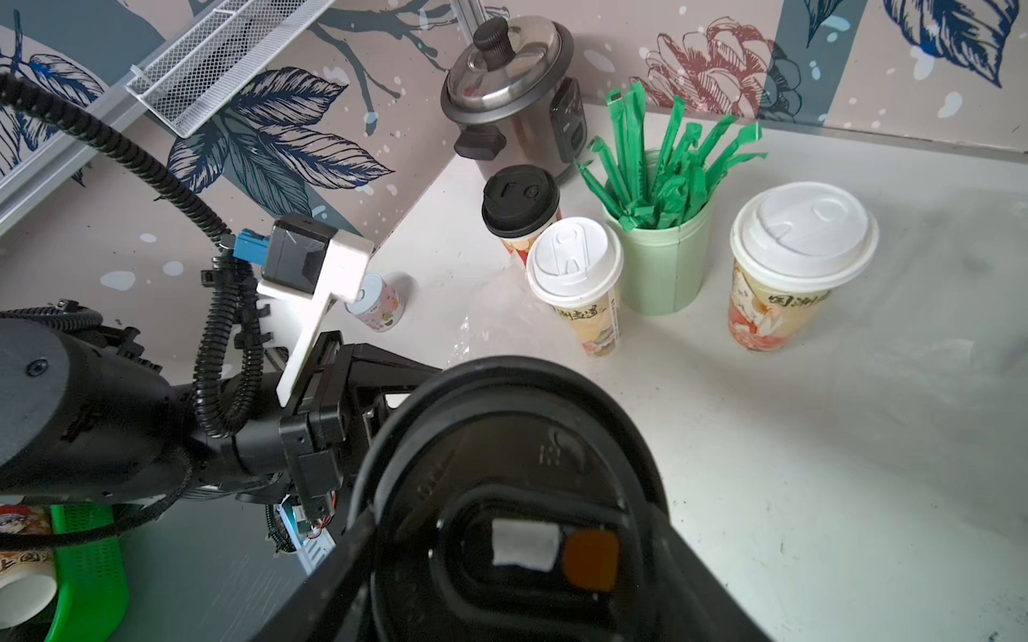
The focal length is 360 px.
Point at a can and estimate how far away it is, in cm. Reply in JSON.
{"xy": [378, 303], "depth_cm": 57.3}
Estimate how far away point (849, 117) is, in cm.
49.7
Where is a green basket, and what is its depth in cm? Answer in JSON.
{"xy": [83, 556], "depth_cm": 51.7}
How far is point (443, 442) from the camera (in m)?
0.087
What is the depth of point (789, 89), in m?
0.518
